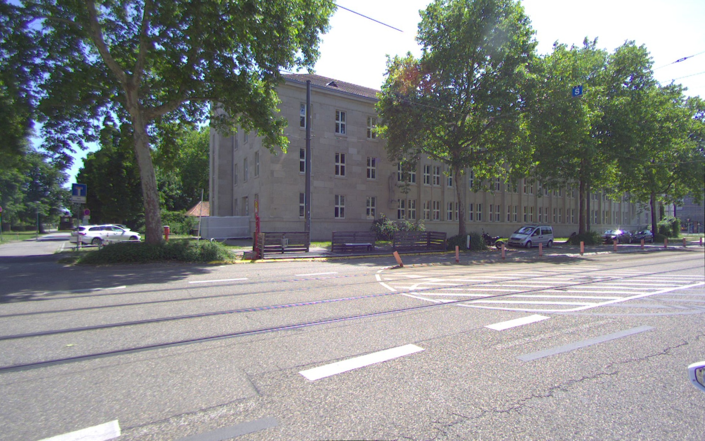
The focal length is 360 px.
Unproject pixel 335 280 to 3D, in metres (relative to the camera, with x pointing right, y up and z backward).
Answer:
(-0.51, -1.44, -9.51)

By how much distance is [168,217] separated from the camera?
5504 cm

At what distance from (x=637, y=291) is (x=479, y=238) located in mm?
17847

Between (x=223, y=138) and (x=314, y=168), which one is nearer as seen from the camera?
(x=314, y=168)

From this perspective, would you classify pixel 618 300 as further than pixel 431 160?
No

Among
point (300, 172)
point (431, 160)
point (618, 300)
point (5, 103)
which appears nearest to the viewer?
point (618, 300)

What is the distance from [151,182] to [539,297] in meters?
15.3

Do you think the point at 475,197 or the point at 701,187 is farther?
the point at 701,187

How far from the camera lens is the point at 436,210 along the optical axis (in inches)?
1509

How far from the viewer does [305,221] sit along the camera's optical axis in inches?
952

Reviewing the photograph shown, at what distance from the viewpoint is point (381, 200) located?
3366 centimetres

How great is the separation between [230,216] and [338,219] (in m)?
9.45

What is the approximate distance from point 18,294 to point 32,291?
329 millimetres

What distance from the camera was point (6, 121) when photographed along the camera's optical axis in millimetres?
16194

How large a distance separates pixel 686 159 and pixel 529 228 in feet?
83.6

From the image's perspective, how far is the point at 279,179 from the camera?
1115 inches

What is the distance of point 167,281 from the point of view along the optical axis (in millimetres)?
9176

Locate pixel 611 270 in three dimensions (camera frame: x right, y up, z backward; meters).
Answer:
(8.33, -1.48, -11.76)

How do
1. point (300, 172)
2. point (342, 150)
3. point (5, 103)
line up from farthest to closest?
point (342, 150) > point (300, 172) > point (5, 103)

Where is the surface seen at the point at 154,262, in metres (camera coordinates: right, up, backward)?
(-8.09, -1.51, -14.57)

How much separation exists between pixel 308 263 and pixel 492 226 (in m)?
33.1

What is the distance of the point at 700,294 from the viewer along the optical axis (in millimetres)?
7699

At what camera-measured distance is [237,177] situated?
35.9 meters
